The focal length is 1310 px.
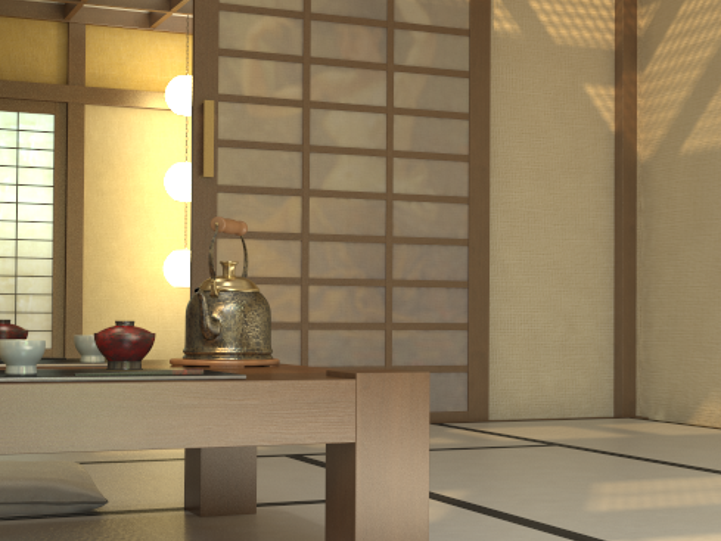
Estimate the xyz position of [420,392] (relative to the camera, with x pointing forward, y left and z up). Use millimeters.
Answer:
(2109, -98, -198)

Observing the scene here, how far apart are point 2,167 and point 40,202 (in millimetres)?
417

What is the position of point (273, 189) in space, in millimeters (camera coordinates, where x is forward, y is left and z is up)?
(5259, 349, 325)

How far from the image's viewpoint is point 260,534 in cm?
263

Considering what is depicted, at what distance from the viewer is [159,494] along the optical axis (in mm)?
3215

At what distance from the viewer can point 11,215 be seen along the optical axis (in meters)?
10.8

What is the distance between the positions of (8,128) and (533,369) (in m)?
6.34

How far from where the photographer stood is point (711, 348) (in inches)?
217

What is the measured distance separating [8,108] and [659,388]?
6737 millimetres

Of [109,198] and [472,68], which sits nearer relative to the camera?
[472,68]

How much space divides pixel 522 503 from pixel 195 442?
52.4 inches

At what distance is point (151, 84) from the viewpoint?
443 inches

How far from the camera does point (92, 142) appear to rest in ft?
36.2

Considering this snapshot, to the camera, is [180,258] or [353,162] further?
[180,258]

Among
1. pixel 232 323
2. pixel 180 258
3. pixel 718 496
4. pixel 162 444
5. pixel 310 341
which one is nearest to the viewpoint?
pixel 162 444

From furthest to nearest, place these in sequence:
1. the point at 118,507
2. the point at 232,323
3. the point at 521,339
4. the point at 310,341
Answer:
the point at 521,339 → the point at 310,341 → the point at 118,507 → the point at 232,323

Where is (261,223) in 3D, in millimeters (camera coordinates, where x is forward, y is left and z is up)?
(5244, 395, 188)

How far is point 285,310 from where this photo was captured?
5270 millimetres

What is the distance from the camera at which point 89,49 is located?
36.2 ft

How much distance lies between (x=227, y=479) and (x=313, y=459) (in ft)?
3.87

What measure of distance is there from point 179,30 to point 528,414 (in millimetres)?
6521

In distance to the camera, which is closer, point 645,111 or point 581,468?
point 581,468

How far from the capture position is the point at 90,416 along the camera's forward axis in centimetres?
190
